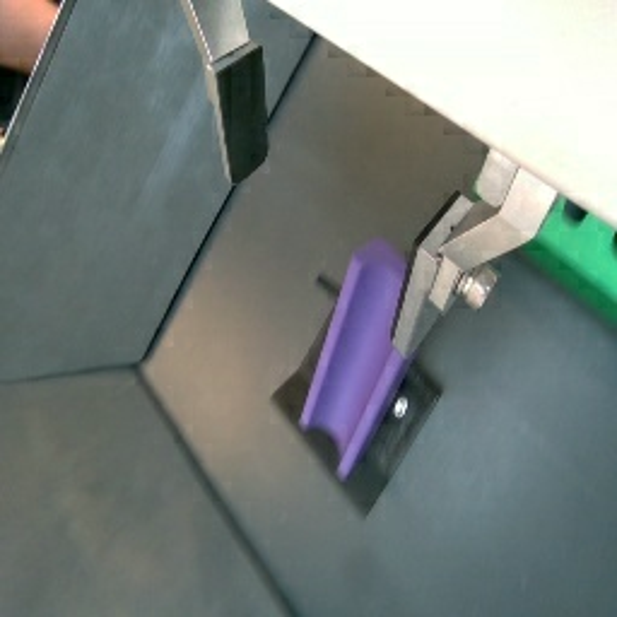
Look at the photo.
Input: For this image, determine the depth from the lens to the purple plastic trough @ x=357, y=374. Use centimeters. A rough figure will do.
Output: 31 cm
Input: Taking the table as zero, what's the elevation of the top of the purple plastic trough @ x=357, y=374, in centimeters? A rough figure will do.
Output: 12 cm
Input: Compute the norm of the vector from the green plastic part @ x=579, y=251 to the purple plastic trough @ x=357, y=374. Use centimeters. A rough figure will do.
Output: 17 cm
